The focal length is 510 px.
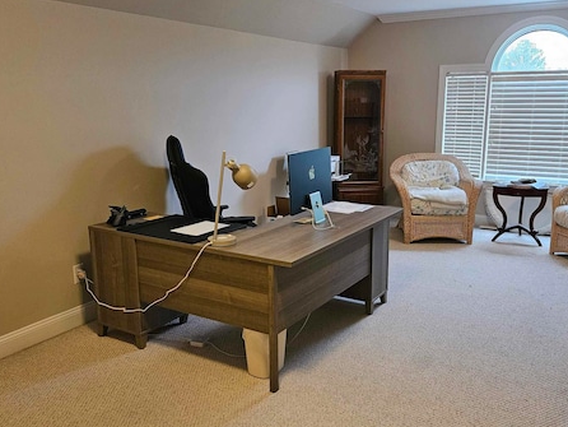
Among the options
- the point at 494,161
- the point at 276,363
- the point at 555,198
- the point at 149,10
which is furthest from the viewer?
the point at 494,161

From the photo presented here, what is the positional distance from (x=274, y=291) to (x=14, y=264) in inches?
59.9

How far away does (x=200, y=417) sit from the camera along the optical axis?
2307mm

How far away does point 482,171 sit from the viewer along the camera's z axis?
215 inches

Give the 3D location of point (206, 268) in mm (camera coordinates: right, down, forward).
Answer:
(-387, 277, 2628)

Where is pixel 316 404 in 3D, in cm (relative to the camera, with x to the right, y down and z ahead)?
(15, 88, 237)

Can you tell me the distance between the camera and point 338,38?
550cm

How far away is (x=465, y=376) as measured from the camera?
2.57m

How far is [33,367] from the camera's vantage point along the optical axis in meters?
2.78

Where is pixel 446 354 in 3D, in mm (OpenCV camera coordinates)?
(895, 778, 2786)

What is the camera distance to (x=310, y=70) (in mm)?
5288

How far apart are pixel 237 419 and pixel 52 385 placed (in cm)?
99

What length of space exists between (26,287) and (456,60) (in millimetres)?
4504

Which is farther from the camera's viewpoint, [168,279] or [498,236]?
[498,236]

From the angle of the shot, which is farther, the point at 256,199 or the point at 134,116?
the point at 256,199

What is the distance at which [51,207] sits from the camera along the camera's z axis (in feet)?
9.99

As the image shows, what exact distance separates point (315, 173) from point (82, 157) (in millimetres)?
1424

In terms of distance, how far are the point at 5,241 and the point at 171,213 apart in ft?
3.87

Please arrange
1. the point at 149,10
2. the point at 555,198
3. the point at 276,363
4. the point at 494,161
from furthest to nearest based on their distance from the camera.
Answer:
the point at 494,161 → the point at 555,198 → the point at 149,10 → the point at 276,363

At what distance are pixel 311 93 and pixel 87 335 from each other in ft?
10.8

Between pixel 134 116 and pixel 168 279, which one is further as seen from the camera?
pixel 134 116

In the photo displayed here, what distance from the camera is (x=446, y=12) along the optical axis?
517 cm

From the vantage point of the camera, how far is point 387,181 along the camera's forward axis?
5.89 m
